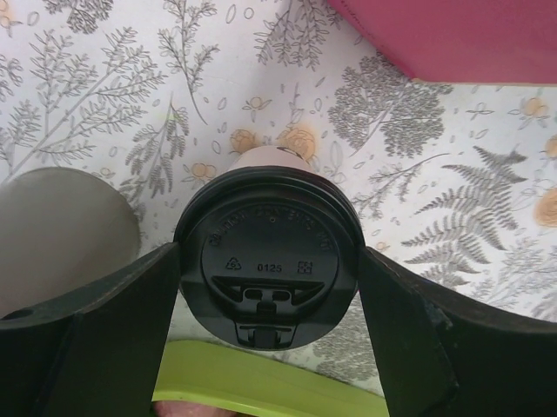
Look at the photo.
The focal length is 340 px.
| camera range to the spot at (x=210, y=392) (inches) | 9.5 |
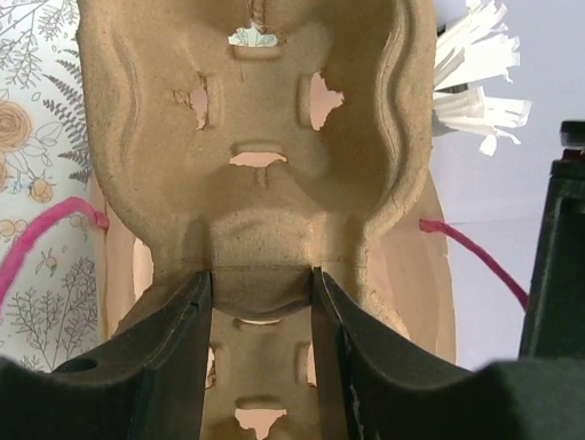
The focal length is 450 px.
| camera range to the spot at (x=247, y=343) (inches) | 6.2 |
